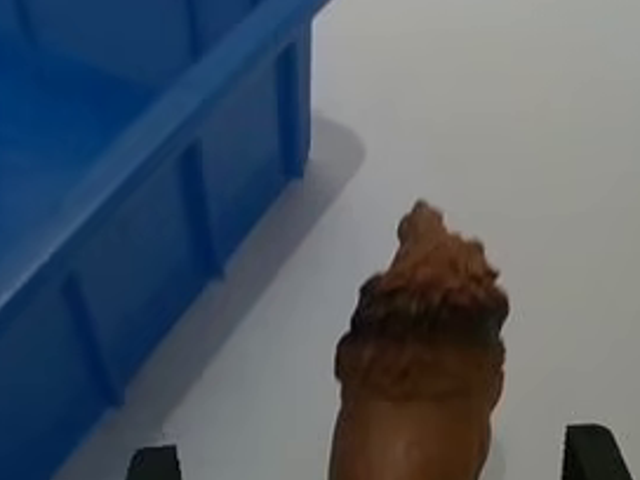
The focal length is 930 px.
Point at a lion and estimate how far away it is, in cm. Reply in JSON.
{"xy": [410, 415], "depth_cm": 17.6}
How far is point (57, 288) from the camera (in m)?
0.192
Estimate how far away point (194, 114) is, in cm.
21.0
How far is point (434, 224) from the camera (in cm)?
19.1
